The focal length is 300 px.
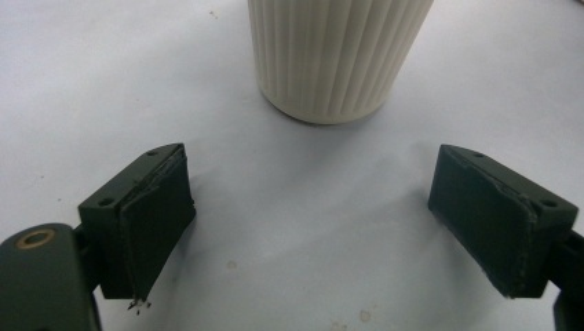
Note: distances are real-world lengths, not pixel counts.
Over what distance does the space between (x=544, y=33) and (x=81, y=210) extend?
192 millimetres

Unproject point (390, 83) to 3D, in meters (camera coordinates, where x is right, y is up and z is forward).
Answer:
(0.035, 0.030, 0.107)

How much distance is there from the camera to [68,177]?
0.106 m

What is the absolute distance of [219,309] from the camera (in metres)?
0.089

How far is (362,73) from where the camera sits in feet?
0.303

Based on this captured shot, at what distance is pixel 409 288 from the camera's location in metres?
0.092

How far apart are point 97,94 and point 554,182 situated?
0.587 ft

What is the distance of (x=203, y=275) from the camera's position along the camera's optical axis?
93mm

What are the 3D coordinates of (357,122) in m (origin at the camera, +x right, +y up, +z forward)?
(0.026, 0.017, 0.117)

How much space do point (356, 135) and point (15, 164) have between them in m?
0.125

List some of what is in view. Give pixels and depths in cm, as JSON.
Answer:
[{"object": "cream ribbed bottle", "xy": [334, 55], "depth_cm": 8.5}]

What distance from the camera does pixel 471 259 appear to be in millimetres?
96

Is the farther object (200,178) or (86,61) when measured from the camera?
(86,61)

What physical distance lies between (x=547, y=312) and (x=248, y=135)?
0.110 meters

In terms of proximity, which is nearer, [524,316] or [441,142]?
[524,316]

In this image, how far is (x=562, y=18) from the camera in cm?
14.3

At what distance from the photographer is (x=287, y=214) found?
0.333 ft

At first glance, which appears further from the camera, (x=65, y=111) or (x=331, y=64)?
(x=65, y=111)
